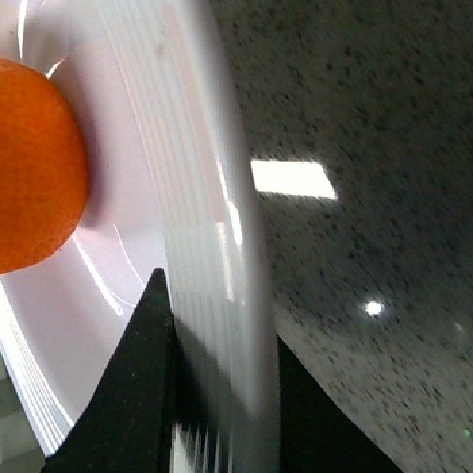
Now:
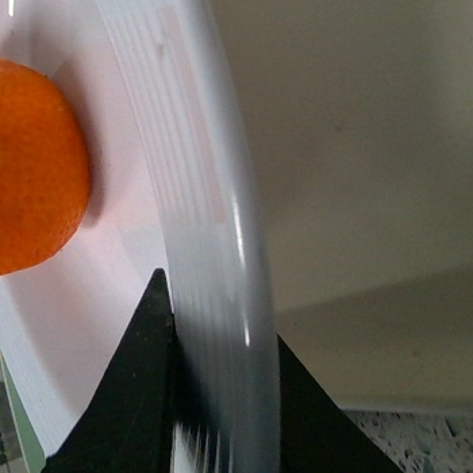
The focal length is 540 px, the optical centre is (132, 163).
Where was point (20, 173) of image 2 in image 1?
moved
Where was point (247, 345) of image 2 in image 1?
on the gripper
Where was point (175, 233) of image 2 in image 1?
moved
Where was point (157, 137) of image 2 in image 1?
moved
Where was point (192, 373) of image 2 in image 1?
on the gripper
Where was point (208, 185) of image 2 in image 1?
moved
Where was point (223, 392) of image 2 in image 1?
on the gripper
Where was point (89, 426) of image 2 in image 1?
on the gripper
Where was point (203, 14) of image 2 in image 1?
on the gripper
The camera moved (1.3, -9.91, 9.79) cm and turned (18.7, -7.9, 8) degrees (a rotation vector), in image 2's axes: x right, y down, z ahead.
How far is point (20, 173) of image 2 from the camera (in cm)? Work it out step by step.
Match in image 1: it moved, so can't triangulate
Estimated depth ≈ 13.8 cm
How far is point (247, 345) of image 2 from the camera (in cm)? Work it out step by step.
Match in image 1: it moves with the camera, so can't triangulate
Estimated depth ≈ 6.2 cm
